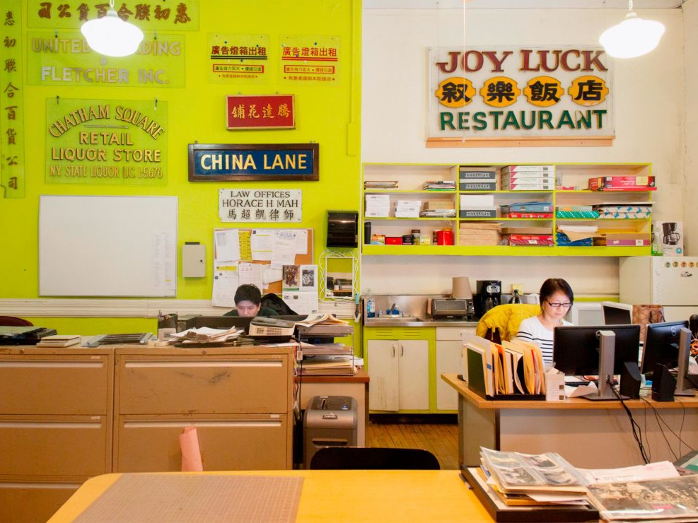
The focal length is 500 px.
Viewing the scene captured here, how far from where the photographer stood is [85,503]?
54.4 inches

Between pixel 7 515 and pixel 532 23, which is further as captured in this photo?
pixel 532 23

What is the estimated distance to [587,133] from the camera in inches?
218

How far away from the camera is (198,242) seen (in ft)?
15.0

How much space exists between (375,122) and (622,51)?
265 centimetres

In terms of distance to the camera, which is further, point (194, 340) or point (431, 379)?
point (431, 379)

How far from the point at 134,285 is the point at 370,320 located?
2.24m

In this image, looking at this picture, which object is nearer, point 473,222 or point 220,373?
point 220,373

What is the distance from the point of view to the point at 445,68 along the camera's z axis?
5535 mm

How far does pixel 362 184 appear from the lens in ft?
17.5

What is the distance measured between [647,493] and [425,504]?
58 centimetres

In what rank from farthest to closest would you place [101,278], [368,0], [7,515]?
[368,0]
[101,278]
[7,515]

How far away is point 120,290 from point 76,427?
96.8 inches

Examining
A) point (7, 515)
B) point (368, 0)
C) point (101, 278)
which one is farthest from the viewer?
point (368, 0)

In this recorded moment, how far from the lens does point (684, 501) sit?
1265mm

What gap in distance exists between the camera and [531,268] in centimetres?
558

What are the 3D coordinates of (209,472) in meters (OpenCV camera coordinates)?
(-0.45, 0.68, 1.62)

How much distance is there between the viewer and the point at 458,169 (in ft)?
17.4

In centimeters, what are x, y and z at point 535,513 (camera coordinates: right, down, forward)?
(47, 64, 127)

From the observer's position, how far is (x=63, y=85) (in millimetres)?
4580

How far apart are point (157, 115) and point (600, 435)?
168 inches

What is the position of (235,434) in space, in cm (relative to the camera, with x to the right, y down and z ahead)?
(-52, 79, 231)

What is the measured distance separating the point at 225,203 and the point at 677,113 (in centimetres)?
500
